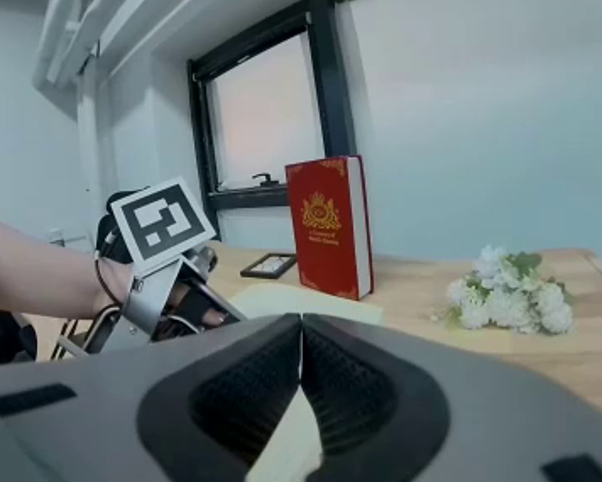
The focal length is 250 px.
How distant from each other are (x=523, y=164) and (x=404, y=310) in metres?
0.75

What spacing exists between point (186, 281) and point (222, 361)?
0.14m

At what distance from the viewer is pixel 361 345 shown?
0.08m

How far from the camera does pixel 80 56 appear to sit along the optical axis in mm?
1035

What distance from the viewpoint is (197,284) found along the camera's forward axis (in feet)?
0.62

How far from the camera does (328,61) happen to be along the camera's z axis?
84.7 cm

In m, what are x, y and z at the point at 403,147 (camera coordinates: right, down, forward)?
(0.400, -0.349, 0.903)

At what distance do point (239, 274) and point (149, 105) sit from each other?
1143 millimetres

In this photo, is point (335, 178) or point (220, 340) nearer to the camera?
point (220, 340)

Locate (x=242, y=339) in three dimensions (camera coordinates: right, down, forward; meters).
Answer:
(-0.020, 0.034, 0.087)

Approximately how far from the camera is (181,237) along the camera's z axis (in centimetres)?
18.2

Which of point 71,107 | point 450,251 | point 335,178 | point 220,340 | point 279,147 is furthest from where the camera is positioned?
point 71,107

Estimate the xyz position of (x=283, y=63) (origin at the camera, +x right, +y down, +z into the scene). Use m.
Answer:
(-0.087, -0.834, 1.023)

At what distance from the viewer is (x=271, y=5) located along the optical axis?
851 mm

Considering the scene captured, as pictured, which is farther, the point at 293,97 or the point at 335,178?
the point at 293,97

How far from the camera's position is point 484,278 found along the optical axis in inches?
13.27

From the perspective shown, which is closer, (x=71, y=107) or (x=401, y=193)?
(x=401, y=193)

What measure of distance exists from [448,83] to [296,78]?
0.66 m

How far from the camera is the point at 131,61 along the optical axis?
1175mm

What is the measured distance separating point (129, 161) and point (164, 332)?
1688 mm

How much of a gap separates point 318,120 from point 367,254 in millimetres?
794

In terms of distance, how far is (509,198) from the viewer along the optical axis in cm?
76.2

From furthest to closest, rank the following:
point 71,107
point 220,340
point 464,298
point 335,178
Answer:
point 71,107
point 335,178
point 464,298
point 220,340
